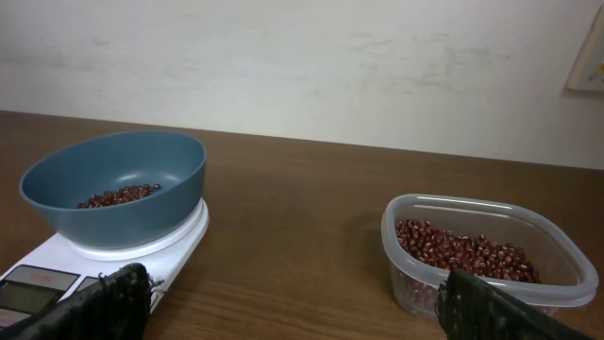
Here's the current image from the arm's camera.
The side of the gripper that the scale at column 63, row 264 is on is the left.
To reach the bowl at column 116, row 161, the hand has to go left.
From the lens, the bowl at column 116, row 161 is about three hundred eighty millimetres away.
